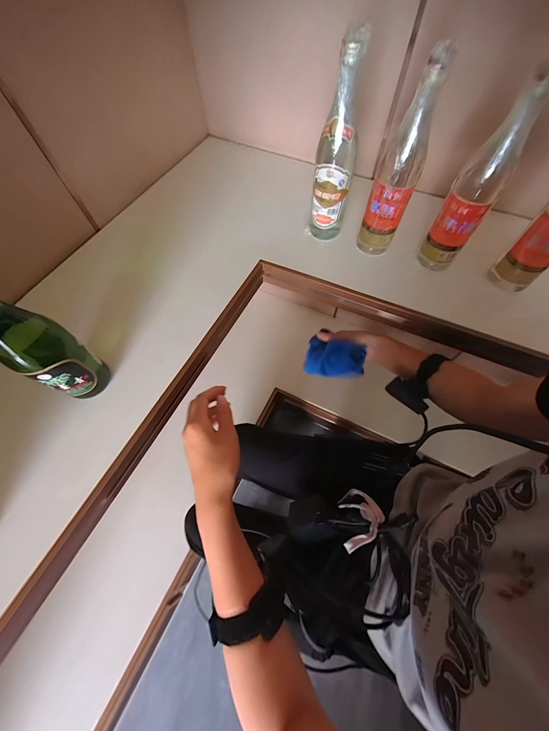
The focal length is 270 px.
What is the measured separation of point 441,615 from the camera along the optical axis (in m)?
0.227

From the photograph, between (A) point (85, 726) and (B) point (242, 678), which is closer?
(B) point (242, 678)

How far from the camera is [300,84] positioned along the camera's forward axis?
18.64 inches

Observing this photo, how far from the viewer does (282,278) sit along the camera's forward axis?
0.562 meters

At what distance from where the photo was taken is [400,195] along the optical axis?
0.436 m

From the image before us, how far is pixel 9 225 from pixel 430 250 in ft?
2.542

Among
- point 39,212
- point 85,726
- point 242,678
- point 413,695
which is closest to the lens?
point 242,678

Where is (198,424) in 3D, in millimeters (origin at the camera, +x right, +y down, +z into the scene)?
(-85, 66, 301)

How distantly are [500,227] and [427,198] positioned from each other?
0.170m

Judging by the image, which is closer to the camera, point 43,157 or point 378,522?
point 378,522

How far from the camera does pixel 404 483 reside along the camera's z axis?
0.410 metres

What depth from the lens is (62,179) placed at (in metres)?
0.478

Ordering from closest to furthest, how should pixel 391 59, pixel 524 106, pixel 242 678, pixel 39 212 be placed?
1. pixel 242 678
2. pixel 524 106
3. pixel 391 59
4. pixel 39 212

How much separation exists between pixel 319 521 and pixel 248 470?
0.603ft

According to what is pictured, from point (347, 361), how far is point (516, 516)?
358mm

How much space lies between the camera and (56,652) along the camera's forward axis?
81.5 centimetres

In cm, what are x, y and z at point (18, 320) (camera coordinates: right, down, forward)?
(-27.6, -4.8, 29.1)

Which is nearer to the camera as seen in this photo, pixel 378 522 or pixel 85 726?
pixel 378 522

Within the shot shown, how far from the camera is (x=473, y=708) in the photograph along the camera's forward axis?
0.555 feet

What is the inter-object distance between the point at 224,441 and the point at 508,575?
26.0 centimetres

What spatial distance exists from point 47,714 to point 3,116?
144.3cm

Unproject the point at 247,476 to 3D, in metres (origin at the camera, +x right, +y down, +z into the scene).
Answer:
(-0.057, 0.237, 0.576)

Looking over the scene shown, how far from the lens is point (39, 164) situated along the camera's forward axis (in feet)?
1.481
